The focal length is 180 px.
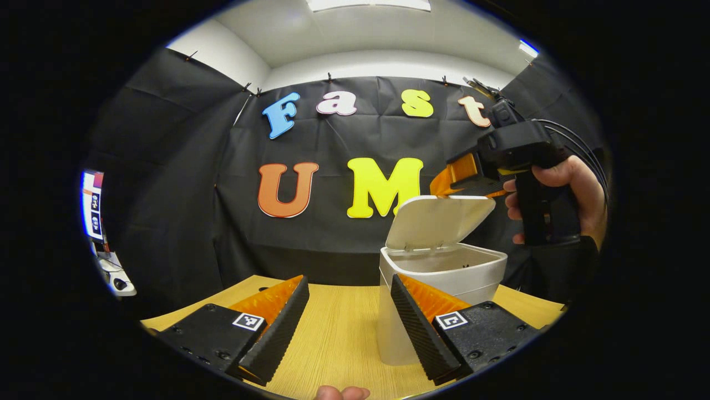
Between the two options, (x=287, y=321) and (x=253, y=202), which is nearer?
(x=287, y=321)

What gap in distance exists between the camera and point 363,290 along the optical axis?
0.61 m

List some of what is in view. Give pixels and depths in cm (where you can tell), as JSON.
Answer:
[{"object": "wooden desktop", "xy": [338, 333], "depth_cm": 33.0}, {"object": "white garbage bin", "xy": [444, 266]}]

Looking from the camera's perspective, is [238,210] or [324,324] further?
[238,210]

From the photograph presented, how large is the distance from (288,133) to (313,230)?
53.4cm

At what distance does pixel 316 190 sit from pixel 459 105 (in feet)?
3.19

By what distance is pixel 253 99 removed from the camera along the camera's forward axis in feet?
2.52

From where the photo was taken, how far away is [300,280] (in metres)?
0.13

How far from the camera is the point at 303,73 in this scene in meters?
0.84

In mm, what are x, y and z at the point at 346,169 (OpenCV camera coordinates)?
(-25, -161, 719)

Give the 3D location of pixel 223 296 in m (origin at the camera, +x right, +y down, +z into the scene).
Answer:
(-0.434, 0.353, 0.394)

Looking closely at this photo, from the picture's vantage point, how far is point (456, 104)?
0.75 metres

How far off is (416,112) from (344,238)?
77.0cm

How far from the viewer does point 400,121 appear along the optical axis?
745mm

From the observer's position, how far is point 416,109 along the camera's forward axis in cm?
75.1

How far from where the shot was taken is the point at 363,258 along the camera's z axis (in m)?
0.67

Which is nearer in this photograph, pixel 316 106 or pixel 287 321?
pixel 287 321

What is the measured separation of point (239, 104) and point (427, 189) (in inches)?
45.31
